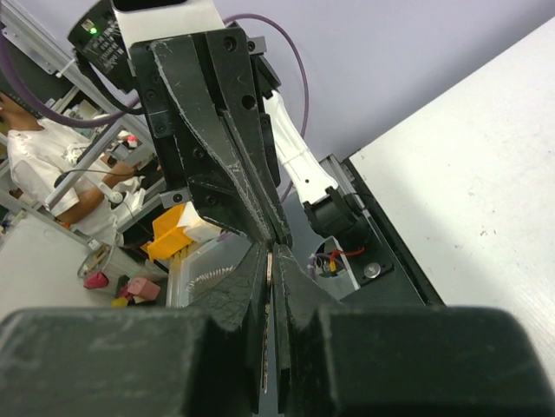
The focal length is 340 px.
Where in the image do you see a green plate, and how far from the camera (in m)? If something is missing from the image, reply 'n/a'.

n/a

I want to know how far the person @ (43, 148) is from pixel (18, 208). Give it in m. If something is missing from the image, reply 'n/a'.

1.62 m.

